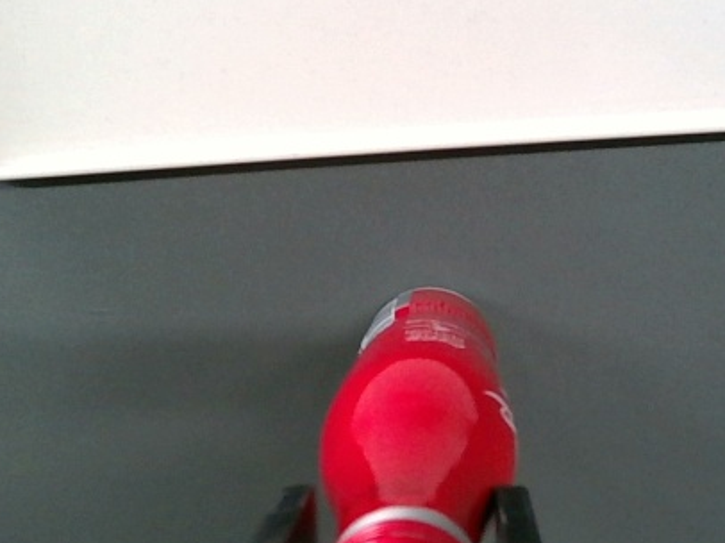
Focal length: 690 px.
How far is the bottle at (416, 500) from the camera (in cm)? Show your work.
True size ~ 3.4 cm
Endpoints: (329, 496), (487, 504)
Size in pixels = sqrt((487 - 329)**2 + (504 - 496)**2) = 158 px
Distance = focal length * true size / size in pixels = 690 * 3.4 / 158 = 14.8 cm
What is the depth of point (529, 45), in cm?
25.6
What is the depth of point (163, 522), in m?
0.286
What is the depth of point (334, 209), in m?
0.266
